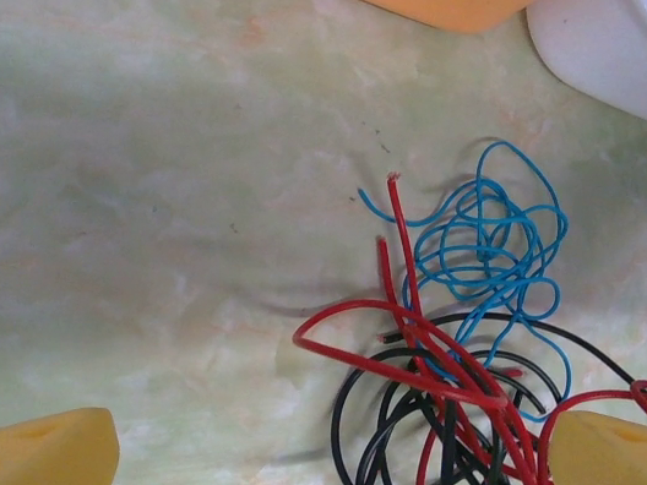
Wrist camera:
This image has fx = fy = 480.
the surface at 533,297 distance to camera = 24.1 cm
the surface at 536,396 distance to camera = 23.2 cm
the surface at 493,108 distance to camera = 24.7 cm
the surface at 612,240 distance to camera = 27.2 cm
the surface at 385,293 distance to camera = 20.6 cm
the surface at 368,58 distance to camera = 22.0 cm
